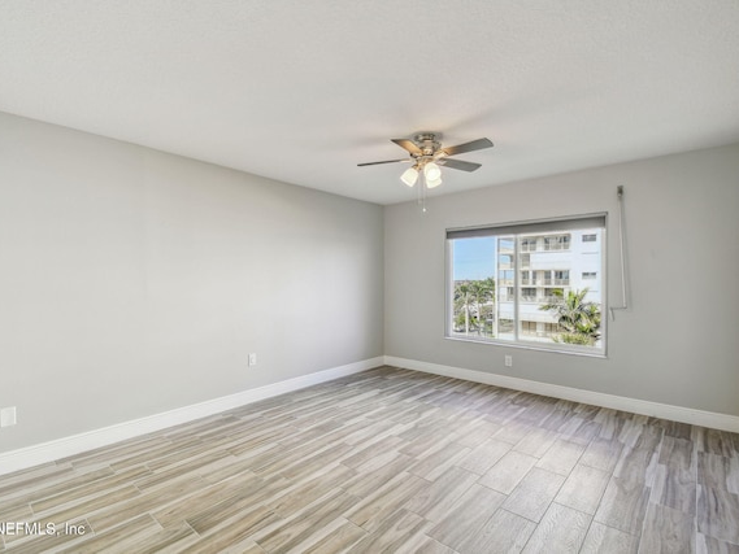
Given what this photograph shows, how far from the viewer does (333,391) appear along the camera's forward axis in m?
4.44

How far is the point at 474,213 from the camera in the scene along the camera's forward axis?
4884 mm

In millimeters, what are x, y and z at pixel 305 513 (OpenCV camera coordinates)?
(-377, 1386, 2150)

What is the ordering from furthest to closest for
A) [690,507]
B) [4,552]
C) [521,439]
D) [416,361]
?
[416,361], [521,439], [690,507], [4,552]

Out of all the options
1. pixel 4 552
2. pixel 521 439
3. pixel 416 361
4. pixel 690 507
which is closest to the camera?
pixel 4 552

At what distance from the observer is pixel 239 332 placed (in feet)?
13.0

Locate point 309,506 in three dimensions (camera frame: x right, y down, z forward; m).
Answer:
(-0.36, 1.38, 2.21)

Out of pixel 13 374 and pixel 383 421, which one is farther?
pixel 383 421

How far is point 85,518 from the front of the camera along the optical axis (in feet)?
6.74

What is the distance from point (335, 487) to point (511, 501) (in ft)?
3.61

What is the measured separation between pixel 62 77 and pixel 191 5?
116 centimetres

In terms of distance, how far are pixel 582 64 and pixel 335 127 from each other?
1.64 m

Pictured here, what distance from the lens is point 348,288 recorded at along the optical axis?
208 inches

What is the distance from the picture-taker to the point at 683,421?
354 cm

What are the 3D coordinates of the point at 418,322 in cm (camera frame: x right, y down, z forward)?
(72, 67, 547)

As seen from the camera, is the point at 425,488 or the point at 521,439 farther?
the point at 521,439

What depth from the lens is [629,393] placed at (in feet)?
12.6

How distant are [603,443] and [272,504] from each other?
267 centimetres

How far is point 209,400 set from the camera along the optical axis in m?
3.67

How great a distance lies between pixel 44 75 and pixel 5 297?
1560 mm

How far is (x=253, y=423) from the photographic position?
3.44m

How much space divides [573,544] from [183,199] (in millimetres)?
3888

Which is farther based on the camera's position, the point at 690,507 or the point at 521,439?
the point at 521,439
